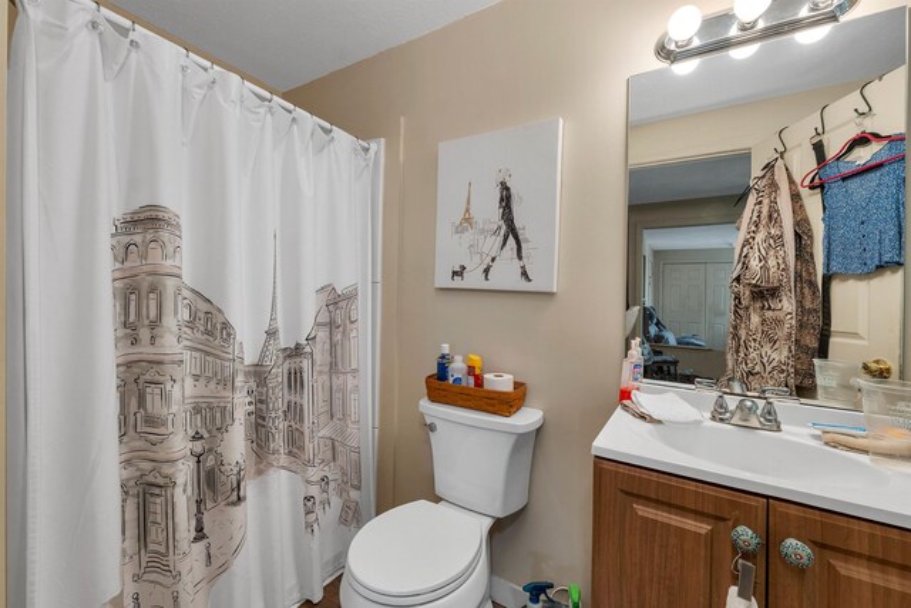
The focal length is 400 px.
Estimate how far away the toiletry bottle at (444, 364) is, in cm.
163.9
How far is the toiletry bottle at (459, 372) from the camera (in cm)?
160.0
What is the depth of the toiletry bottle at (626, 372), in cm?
131.7
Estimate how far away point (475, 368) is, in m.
1.583
